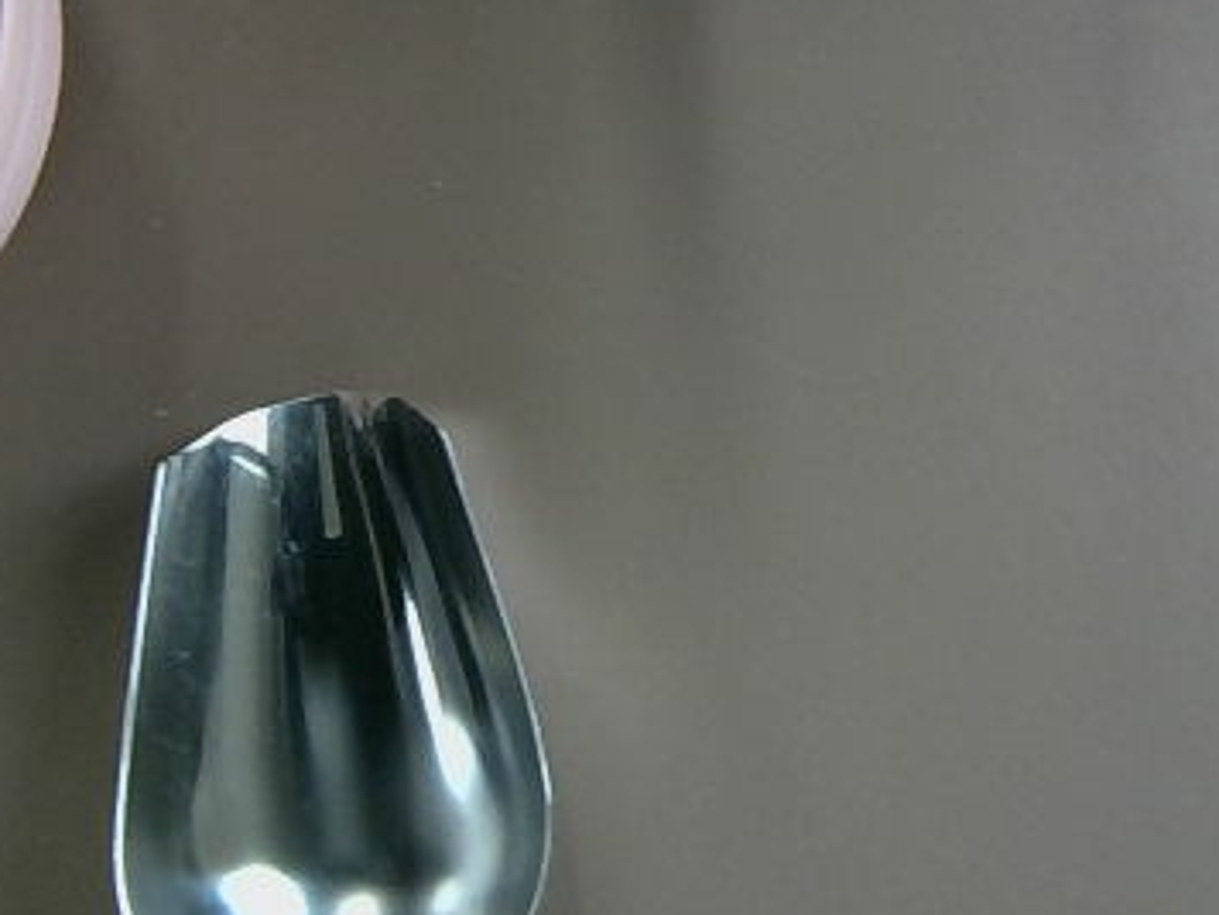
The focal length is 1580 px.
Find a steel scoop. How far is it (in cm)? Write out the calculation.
Location: (327, 783)
Edges: (121, 752), (542, 752)
Span in pixels = 542 - 121 = 421 px
Physical span: about 9.5 cm
Depth = focal length * physical span / span in pixels = 1580 * 9.5 / 421 = 35.7 cm
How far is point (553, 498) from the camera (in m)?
0.391
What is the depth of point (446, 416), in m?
0.392
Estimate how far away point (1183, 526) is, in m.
0.390
